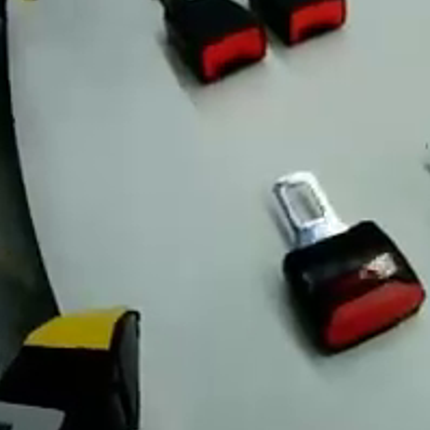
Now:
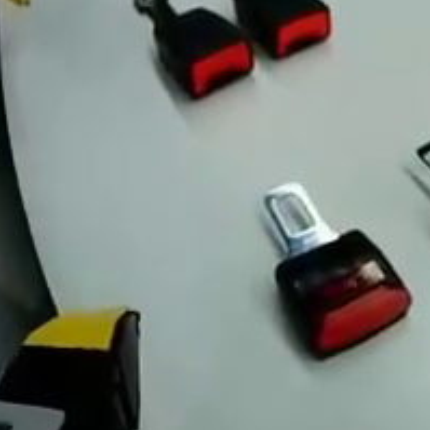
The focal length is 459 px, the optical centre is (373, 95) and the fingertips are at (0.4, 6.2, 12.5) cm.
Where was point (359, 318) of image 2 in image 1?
[370, 313]
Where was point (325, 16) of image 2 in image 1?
[340, 3]
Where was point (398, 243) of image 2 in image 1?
[412, 235]
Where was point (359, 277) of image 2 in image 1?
[371, 270]
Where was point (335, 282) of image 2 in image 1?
[346, 274]
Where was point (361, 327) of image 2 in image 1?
[372, 322]
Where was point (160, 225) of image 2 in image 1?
[165, 213]
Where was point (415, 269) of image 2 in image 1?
out of view
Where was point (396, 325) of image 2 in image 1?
[408, 320]
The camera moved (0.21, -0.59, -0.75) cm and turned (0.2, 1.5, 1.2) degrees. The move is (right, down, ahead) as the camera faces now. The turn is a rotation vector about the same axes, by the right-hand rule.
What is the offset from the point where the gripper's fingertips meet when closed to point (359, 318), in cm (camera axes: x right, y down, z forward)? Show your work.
In image 1: (370, 313)
Lens distortion: too large to triangulate
Estimated depth ≈ 18.6 cm
Right of the camera ≈ -0.6 cm
Down from the camera ≈ 9.9 cm
Offset = (right, down, depth) - fingertips = (-0.6, 9.9, 18.6) - (0.4, 6.2, 12.5) = (-1.0, 3.7, 6.1) cm
If I closed now, would that point be between the fingertips? no
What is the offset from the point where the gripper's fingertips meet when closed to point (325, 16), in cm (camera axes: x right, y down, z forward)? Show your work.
In image 1: (340, 3)
Lens distortion: too large to triangulate
Estimated depth ≈ 33.6 cm
Right of the camera = (x - centre x) × depth / focal length = (325 - 373) × 33.6 / 459 = -3.5 cm
Down from the camera = (y - centre y) × depth / focal length = (16 - 95) × 33.6 / 459 = -5.8 cm
Offset = (right, down, depth) - fingertips = (-3.5, -5.8, 33.6) - (0.4, 6.2, 12.5) = (-3.9, -12.0, 21.1) cm
If I closed now, would that point be between the fingertips? no
